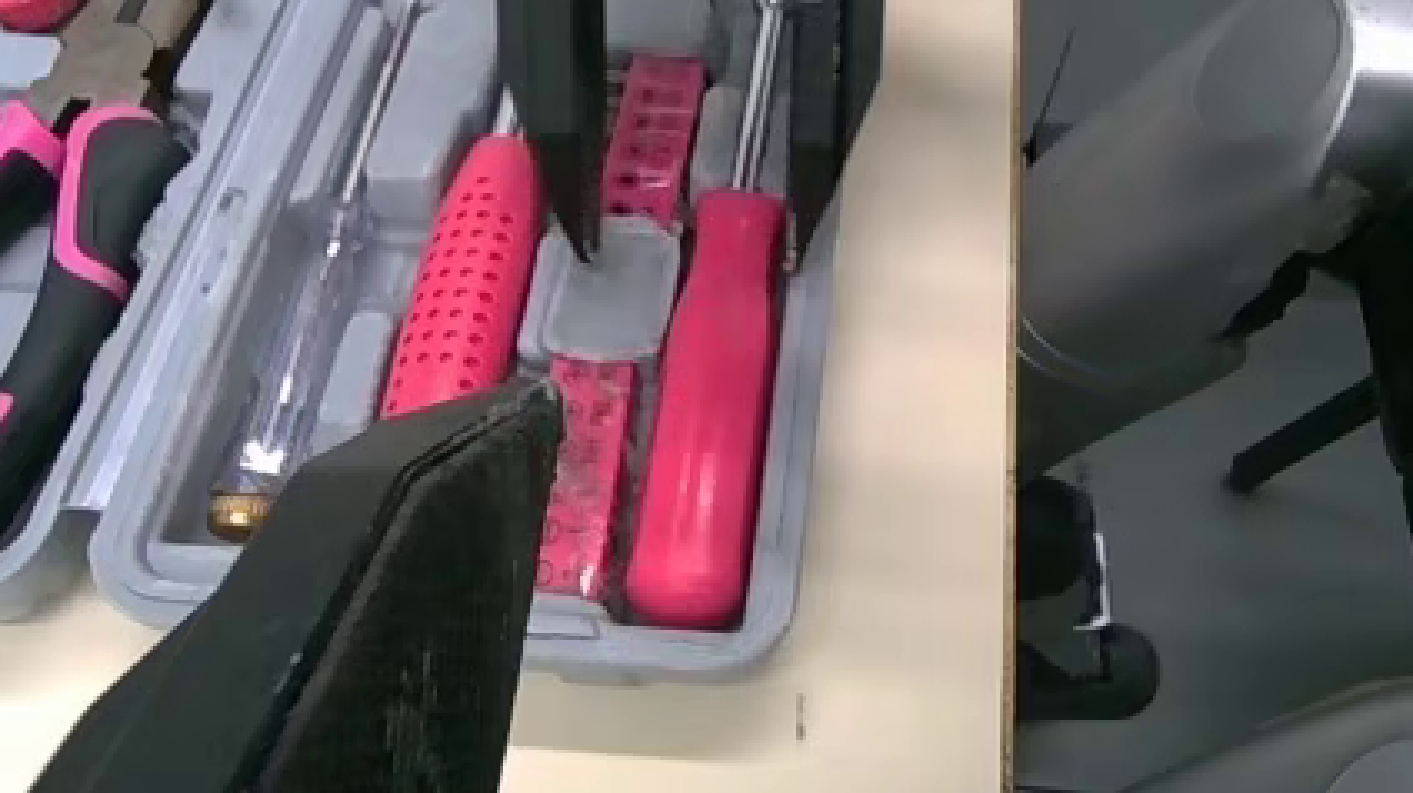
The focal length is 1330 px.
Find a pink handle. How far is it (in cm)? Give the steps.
Pixel: (688, 574)
Endpoints: (660, 403), (769, 418)
Span in pixels = √((769 - 660)² + (418 - 403)²) = 110 px
Physical span ≈ 2.0 cm
Distance from the camera = focal length · physical span / span in pixels = 1330 · 2.0 / 110 = 24.2 cm
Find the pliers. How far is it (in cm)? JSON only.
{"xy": [81, 141], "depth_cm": 26.1}
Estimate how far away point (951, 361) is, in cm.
27.7
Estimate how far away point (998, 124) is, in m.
0.31
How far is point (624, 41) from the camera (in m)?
0.29
